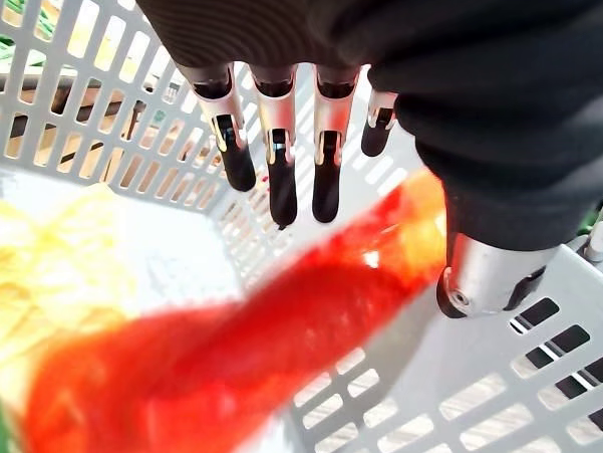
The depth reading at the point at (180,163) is 289 mm.
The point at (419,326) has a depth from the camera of 167 mm.
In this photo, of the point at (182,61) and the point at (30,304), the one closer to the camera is the point at (182,61).
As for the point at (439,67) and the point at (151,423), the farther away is the point at (151,423).
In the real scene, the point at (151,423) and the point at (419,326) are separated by 137 mm, point to point.
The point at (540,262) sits 76 mm from the camera.
